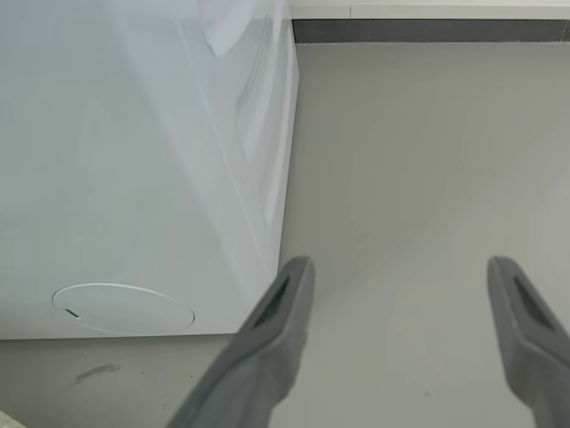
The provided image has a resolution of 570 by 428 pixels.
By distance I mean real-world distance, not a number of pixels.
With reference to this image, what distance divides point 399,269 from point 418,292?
0.04 meters

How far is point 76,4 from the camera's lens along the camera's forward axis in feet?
0.69

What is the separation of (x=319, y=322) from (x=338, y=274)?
0.07 meters

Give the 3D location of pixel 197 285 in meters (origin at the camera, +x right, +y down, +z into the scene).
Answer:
(-0.071, 0.061, 0.392)

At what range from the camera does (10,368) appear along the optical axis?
50.9 centimetres

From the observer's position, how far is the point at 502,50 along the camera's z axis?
0.77 m

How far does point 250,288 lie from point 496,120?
1.615 ft

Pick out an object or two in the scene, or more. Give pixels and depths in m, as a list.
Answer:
- floor [538, 160]: 0.592 m
- white front-loading washing machine [48, 151]: 0.279 m
- dark skirting strip [476, 28]: 0.774 m

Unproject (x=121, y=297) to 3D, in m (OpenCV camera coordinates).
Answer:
(-0.137, 0.072, 0.415)

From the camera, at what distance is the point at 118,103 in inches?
9.77

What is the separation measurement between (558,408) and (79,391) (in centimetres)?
50.8

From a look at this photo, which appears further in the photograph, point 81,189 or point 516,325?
point 81,189

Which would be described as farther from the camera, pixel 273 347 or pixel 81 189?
pixel 81 189

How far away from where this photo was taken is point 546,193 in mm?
551

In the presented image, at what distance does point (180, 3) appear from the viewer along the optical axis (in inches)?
10.89

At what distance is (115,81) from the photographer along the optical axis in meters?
0.24

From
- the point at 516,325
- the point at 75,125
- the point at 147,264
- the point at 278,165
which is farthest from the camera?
the point at 278,165

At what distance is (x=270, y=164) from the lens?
51.5cm
